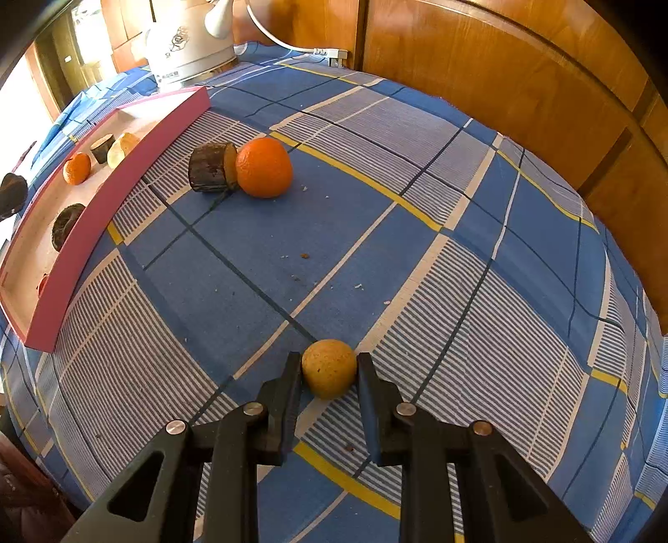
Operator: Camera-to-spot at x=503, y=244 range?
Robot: About 0.158 m
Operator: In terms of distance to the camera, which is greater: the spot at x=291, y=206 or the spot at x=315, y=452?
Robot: The spot at x=291, y=206
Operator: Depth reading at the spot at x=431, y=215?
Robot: About 0.164 m
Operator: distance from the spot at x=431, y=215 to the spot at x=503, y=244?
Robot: About 0.063 m
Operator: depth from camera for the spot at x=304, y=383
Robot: About 0.119 m
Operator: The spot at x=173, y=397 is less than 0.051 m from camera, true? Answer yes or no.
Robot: No
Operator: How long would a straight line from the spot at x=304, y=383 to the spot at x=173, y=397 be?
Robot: About 0.072 m
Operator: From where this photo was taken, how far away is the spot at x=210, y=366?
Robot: About 0.120 m
